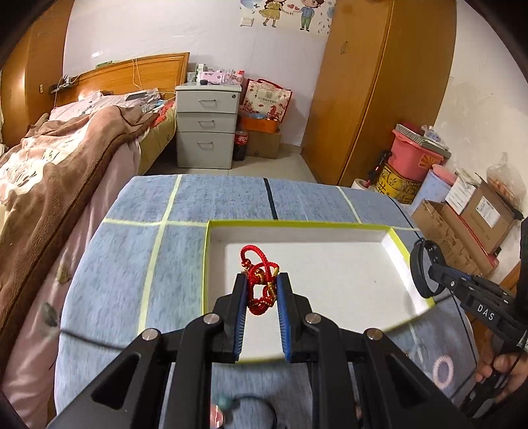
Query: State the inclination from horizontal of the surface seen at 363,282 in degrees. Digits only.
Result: 0
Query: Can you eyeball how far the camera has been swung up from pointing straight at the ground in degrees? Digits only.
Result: 50
